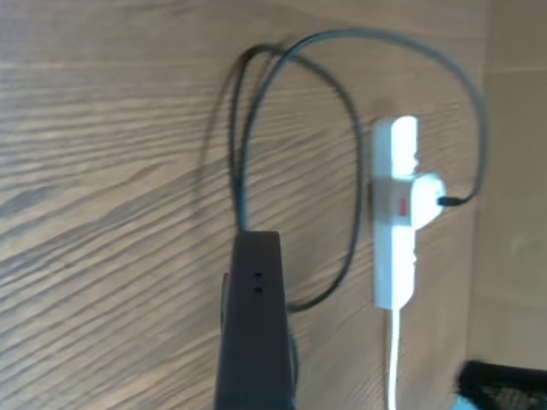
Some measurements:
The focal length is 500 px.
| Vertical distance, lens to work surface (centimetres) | 22.7 |
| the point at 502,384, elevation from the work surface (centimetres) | 17.8 |
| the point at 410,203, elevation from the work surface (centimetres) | 4.7 |
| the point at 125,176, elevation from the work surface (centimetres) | 0.0 |
